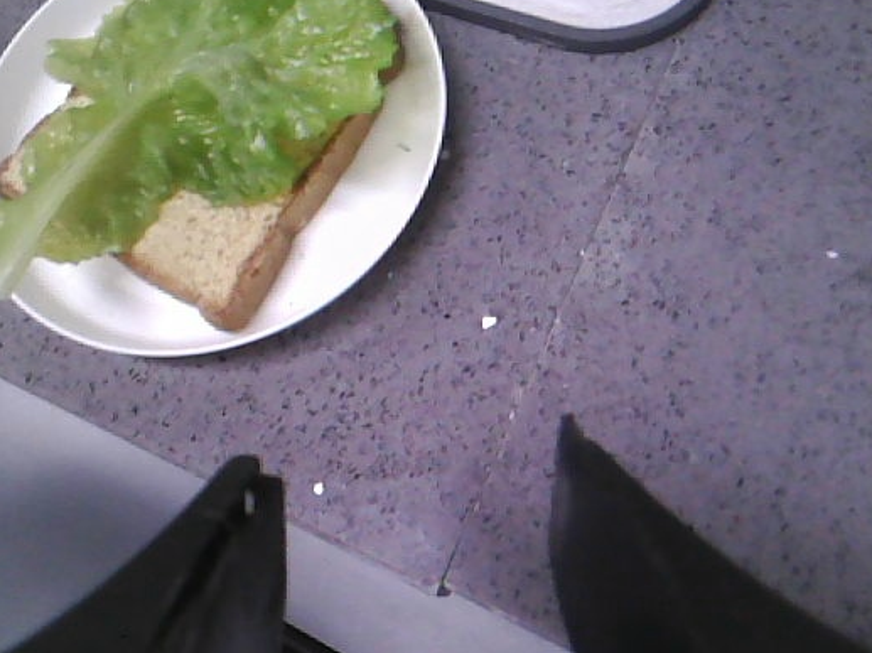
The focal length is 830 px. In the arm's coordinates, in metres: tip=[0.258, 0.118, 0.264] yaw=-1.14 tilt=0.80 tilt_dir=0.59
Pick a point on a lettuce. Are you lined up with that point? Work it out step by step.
Lettuce: at (216, 81)
Spot straight below the gripper: (499, 592)
Gap right in the image ≈ -0.079 m
Gap up in the image ≈ 0.158 m
Image right, in the arm's axes = (cos(yaw), sin(yaw)) = (cos(-1.14), sin(-1.14)) = (0.418, -0.909)
Image up, in the arm's axes = (-sin(yaw), cos(yaw)) = (0.909, 0.418)
Move = gap right × image right + gap up × image up = -0.079 × (0.418, -0.909) + 0.158 × (0.909, 0.418) = (0.111, 0.138) m
Goal = tip + move = (0.258, 0.118) + (0.111, 0.138) = (0.369, 0.256) m
Length of the move = √(0.111² + 0.138²) = 0.177 m
Lined up (within 0.02 m)? 0.177 ≥ 0.02, so no
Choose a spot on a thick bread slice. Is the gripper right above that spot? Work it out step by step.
Thick bread slice: at (204, 252)
Spot straight below the gripper: (499, 592)
Gap right in the image ≈ -0.091 m
Gap up in the image ≈ 0.110 m
Image right, in the arm's axes = (cos(yaw), sin(yaw)) = (cos(-1.14), sin(-1.14)) = (0.418, -0.909)
Image up, in the arm's axes = (-sin(yaw), cos(yaw)) = (0.909, 0.418)
Move = gap right × image right + gap up × image up = -0.091 × (0.418, -0.909) + 0.110 × (0.909, 0.418) = (0.062, 0.129) m
Goal = tip + move = (0.258, 0.118) + (0.062, 0.129) = (0.320, 0.247) m
Length of the move = √(0.062² + 0.129²) = 0.143 m
Lined up (within 0.02 m)? 0.143 ≥ 0.02, so no
